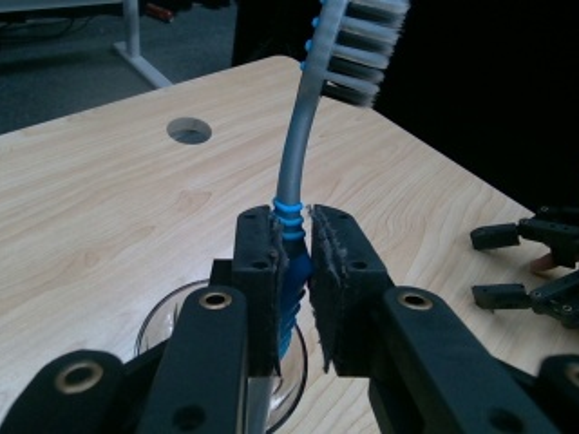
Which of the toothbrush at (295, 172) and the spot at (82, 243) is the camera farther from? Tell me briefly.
Looks like the spot at (82, 243).
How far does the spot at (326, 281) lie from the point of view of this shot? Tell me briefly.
Depth: 3.6 inches.
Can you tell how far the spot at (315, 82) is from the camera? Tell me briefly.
Roughly 3.6 inches.
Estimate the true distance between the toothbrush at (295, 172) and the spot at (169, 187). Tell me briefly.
Roughly 11.4 inches.
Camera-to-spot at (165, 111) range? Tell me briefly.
Estimated at 17.3 inches.
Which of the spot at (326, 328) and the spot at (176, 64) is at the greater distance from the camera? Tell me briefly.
Probably the spot at (176, 64).
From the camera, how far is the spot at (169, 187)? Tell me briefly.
14.3 inches from the camera.
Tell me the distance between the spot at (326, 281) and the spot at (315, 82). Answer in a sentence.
I get 1.8 inches.
